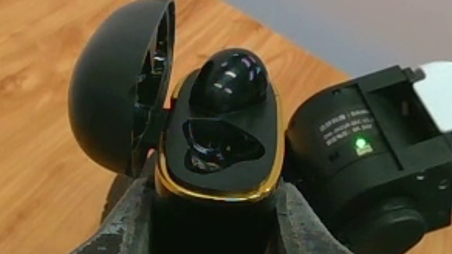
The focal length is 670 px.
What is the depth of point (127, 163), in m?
0.112
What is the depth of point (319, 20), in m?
0.942
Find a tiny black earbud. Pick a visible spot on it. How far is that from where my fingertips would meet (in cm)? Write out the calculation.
Where the fingertips would meet: pixel (216, 192), depth ≈ 14.9 cm
Tiny black earbud: pixel (231, 85), depth ≈ 11.7 cm
Ahead = object depth − fingertip depth = 11.7 − 14.9 = -3.2 cm
Right of the fingertips ≈ 0.3 cm
Down from the fingertips ≈ -2.2 cm
Straight-line distance = √(ahead² + right² + down²) = √((-3.2)² + 0.3² + (-2.2)²) = 3.9 cm
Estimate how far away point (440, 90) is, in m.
0.330
